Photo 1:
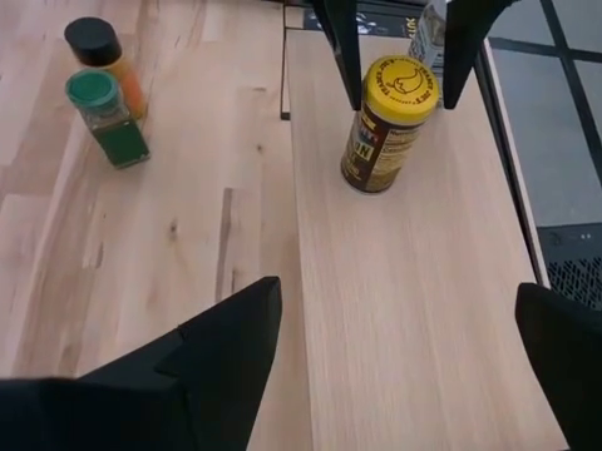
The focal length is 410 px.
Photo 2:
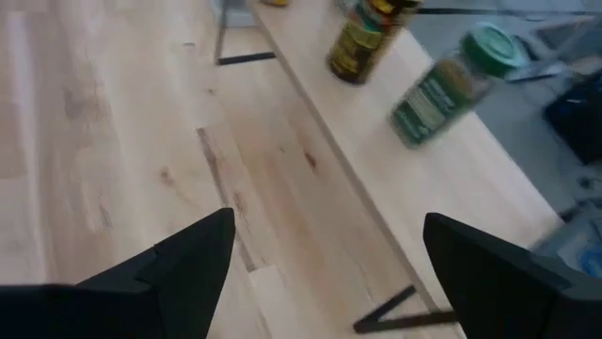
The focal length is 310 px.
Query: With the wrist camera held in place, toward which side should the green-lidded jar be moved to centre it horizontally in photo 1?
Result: right
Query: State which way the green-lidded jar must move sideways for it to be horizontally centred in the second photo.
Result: left
